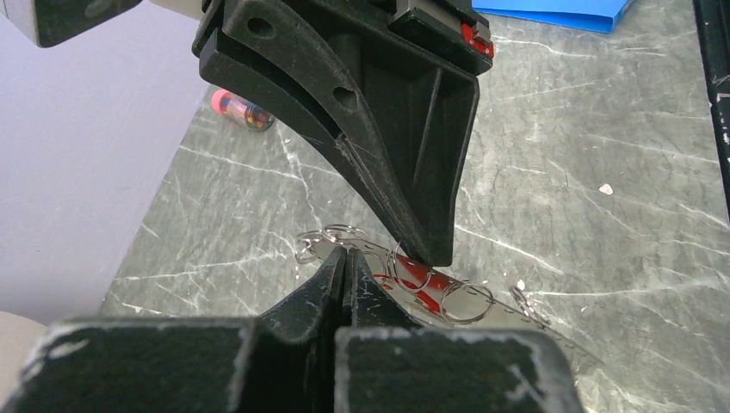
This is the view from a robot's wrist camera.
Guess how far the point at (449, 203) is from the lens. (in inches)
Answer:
6in
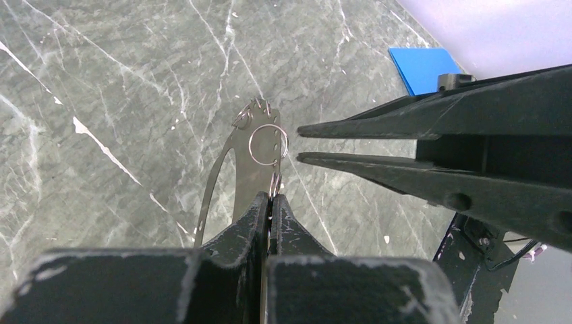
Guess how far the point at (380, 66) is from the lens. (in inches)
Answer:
20in
